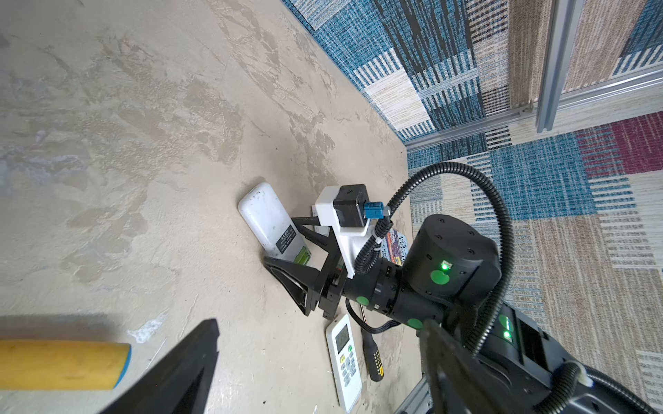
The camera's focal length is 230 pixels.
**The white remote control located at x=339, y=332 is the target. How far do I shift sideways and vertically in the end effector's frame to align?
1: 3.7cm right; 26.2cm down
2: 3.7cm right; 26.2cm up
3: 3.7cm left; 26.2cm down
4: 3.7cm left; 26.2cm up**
1

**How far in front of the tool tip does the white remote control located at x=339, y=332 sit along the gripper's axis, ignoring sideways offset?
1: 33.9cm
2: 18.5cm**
2

